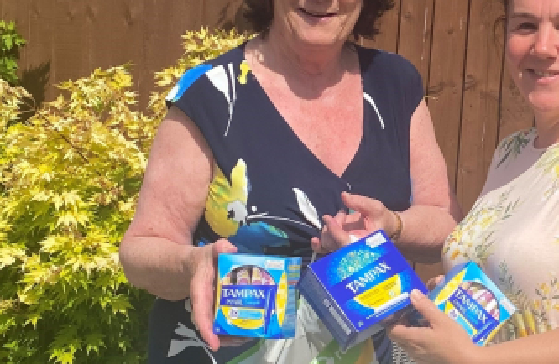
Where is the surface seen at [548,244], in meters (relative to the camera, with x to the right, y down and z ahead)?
(0.39, 0.09, 1.59)

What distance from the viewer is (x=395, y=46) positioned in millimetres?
4194

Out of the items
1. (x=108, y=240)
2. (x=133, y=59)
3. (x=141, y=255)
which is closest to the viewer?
(x=141, y=255)

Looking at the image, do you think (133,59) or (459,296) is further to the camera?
(133,59)

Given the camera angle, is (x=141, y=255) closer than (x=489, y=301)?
No

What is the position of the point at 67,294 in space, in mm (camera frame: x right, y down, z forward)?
(-661, 356, 3644)

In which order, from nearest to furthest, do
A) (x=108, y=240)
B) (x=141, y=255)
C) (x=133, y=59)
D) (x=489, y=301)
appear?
(x=489, y=301), (x=141, y=255), (x=108, y=240), (x=133, y=59)

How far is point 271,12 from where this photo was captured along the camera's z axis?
2.21m

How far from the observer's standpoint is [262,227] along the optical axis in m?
2.01

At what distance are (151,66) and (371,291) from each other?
3.58 metres

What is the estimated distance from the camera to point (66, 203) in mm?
3690

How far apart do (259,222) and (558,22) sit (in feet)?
2.18

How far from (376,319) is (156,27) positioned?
11.8 ft

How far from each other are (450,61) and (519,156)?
2193mm

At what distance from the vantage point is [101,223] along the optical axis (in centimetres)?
378

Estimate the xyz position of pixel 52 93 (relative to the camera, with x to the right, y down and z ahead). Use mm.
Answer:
(-1055, -422, 5404)

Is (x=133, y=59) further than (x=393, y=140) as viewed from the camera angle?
Yes

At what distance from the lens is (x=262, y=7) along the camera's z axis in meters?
2.22

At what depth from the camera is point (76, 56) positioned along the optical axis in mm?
5258

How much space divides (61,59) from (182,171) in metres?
3.42

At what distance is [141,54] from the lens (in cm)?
498

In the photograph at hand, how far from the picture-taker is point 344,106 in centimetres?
219

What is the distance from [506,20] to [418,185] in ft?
1.61
